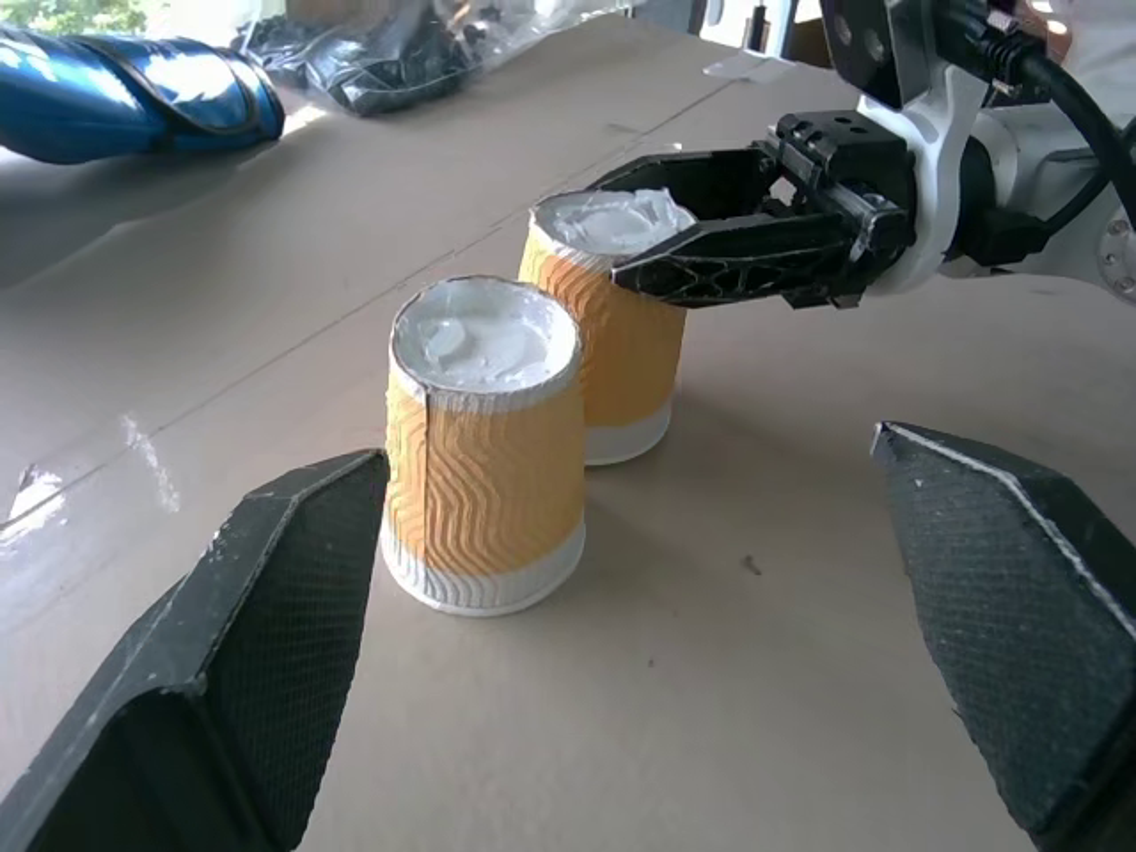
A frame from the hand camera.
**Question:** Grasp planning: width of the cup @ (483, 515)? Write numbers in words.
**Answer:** six centimetres

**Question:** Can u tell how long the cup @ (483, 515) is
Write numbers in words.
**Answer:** ten centimetres

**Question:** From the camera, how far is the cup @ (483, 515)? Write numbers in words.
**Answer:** twenty centimetres

